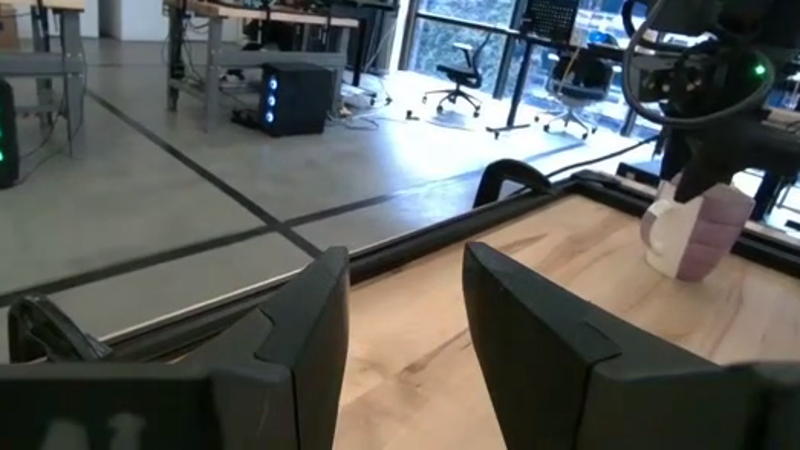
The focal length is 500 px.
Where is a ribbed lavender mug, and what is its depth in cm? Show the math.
Location: (692, 230)
Edges: (651, 204), (730, 249)
Size in the image = √((730 - 651)² + (249 - 204)²) = 91 px
True size ≈ 9.2 cm
Depth = focal length · true size / size in the image = 500 · 9.2 / 91 = 50.5 cm
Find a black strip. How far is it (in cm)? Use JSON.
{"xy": [225, 189], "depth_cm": 251.5}
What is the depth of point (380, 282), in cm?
45.3
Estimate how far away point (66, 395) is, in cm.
3.5
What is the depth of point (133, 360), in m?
0.308
